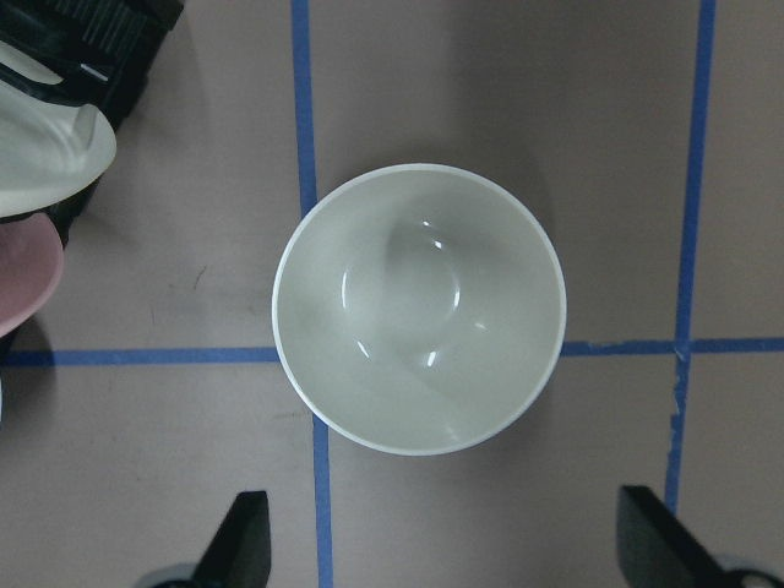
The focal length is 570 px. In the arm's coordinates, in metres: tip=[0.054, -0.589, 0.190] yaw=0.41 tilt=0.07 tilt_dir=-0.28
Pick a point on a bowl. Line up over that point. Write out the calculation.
Bowl: at (420, 293)
Spot straight below the gripper: (400, 336)
Offset right in the image ≈ 0.014 m
Offset up in the image ≈ 0.028 m
Image right, in the arm's axes = (cos(yaw), sin(yaw)) = (cos(0.41), sin(0.41)) = (0.917, 0.399)
Image up, in the arm's axes = (-sin(yaw), cos(yaw)) = (-0.399, 0.917)
Move = offset right × image right + offset up × image up = 0.014 × (0.917, 0.399) + 0.028 × (-0.399, 0.917) = (0.002, 0.031) m
Target = tip + move = (0.054, -0.589) + (0.002, 0.031) = (0.056, -0.558) m
Length of the move = √(0.002² + 0.031²) = 0.031 m
Already lined up (within 0.02 m)? 0.031 ≥ 0.02, so no
